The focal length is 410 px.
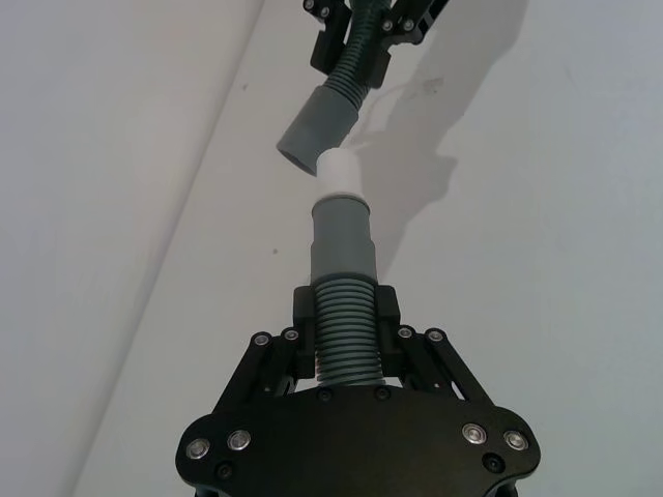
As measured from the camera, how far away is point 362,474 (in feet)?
0.26

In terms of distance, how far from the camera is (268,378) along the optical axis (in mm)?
118

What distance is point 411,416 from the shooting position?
9.3cm

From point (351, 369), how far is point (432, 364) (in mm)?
26

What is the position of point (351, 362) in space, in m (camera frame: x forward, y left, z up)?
(0.131, -0.007, -0.036)

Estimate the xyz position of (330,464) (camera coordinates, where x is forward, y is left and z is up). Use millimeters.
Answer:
(82, 0, -43)

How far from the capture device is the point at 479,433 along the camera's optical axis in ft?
0.29

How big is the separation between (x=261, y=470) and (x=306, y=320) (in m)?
0.06

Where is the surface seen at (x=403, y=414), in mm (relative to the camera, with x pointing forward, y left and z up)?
(93, -17, -38)

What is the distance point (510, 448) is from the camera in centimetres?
8.6

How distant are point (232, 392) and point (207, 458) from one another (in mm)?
26

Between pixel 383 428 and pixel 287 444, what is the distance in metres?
0.02

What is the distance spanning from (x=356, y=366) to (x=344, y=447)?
0.05 m

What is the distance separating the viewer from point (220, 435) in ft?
0.29

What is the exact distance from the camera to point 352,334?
137 mm

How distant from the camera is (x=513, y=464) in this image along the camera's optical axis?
0.08m

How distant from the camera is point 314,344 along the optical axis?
135 millimetres

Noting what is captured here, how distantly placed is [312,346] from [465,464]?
0.06 meters
